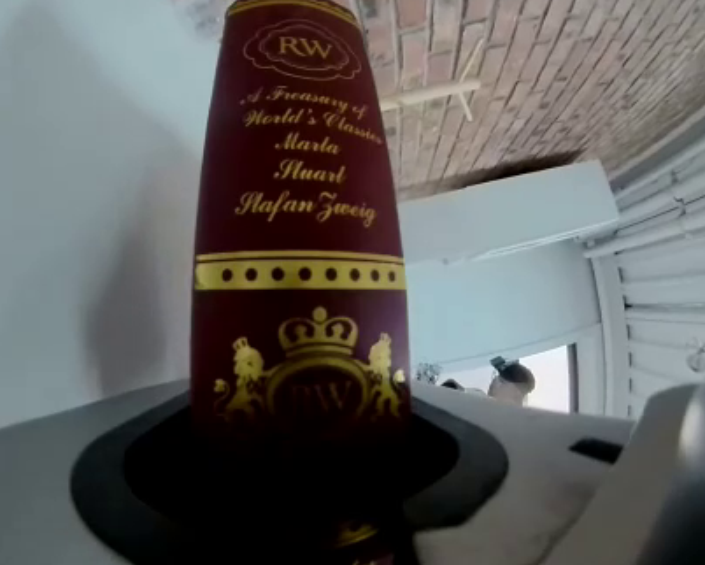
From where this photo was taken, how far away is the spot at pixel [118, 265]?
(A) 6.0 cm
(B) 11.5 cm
(B)
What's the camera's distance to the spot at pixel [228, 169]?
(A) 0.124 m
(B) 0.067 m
(B)
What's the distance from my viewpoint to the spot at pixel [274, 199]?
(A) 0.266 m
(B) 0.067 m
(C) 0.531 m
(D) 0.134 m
(B)
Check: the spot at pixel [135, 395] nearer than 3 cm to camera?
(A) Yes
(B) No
(B)
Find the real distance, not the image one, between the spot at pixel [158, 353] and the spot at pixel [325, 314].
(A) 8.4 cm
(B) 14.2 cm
(B)
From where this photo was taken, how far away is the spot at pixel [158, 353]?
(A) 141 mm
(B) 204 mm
(A)
